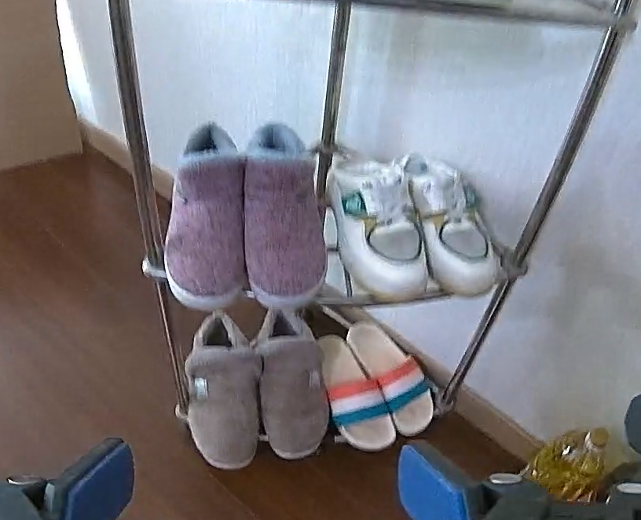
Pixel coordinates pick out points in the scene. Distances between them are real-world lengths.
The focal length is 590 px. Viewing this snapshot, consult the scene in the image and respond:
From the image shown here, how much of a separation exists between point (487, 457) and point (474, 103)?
65.5cm

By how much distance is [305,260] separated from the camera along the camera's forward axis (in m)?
0.689

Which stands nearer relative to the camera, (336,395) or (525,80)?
(525,80)

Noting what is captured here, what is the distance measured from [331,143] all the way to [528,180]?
0.311 m

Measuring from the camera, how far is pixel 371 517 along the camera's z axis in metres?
0.946

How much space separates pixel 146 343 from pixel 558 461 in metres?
0.804

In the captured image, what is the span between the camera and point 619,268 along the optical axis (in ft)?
2.348

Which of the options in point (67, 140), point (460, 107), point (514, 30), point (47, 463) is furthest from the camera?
point (67, 140)

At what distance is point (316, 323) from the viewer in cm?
120.9

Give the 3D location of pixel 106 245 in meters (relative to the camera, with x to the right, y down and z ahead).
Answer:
(-0.495, -0.040, 1.310)

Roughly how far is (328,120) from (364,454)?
586 mm

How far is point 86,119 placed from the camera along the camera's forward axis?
1506 millimetres

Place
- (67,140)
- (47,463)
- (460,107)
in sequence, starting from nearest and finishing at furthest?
(460,107) → (47,463) → (67,140)

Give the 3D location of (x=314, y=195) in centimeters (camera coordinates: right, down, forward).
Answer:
(-0.7, -8.0, 72.9)

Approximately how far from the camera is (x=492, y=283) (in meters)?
0.723

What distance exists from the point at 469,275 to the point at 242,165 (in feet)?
1.007

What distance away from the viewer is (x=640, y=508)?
84mm

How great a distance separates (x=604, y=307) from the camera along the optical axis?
763mm

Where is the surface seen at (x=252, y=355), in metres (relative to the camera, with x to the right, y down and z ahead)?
(-0.112, 0.158, 0.965)

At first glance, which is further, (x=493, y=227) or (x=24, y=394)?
(x=24, y=394)

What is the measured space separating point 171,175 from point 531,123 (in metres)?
0.898

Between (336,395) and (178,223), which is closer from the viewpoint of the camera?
(178,223)

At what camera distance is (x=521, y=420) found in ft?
3.301
